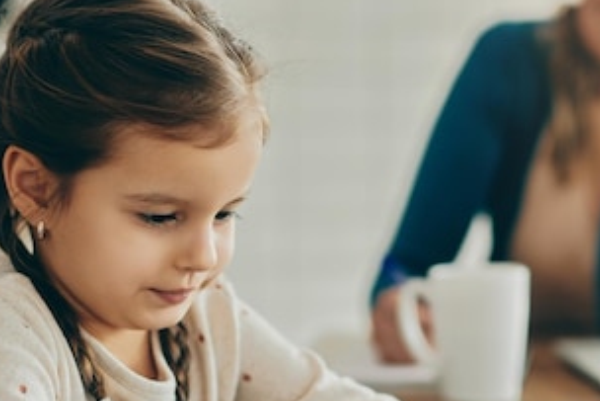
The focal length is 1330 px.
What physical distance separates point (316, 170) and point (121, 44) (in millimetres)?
2489

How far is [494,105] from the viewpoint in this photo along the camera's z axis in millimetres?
1879

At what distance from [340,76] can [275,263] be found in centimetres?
50

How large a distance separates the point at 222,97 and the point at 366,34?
2.52 meters

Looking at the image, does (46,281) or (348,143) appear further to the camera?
(348,143)

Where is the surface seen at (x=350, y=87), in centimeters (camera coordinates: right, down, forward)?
(13, -28, 338)

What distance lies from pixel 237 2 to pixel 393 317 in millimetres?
2047

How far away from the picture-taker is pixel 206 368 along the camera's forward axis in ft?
3.37

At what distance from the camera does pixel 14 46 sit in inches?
37.5

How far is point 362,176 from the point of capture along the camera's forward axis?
11.1 ft

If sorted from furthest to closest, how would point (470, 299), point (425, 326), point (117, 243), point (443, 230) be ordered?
point (443, 230), point (425, 326), point (470, 299), point (117, 243)

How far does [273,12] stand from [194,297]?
8.10 feet

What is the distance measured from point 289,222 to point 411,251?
156 cm

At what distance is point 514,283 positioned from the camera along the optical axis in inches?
48.8

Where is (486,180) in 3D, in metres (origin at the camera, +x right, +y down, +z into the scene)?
(0.26, -0.03, 1.87)

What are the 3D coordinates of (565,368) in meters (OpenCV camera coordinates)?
(0.28, 0.18, 1.41)

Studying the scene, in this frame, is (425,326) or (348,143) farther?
(348,143)

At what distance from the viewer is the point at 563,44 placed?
186cm

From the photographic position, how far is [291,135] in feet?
11.1

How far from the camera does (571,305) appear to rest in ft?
5.75

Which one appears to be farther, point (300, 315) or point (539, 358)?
point (300, 315)

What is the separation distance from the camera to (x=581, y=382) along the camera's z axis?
4.35 ft

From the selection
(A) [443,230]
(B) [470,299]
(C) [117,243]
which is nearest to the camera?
(C) [117,243]
